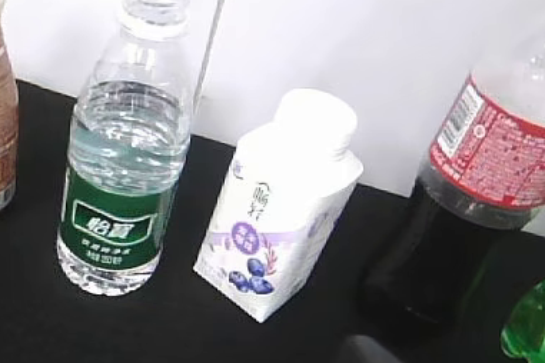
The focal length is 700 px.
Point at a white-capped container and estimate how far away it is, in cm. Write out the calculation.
Position in the image: (292, 173)
Opposite edges: (229, 298), (331, 95)
Span in pixels = √((331 - 229)² + (298 - 95)²) = 227 px
Real span ≈ 12.1 cm
Distance from the camera = focal length × real span / span in pixels = 700 × 12.1 / 227 = 37.3 cm
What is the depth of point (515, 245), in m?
0.491
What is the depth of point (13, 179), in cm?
40.5
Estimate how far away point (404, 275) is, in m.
0.380
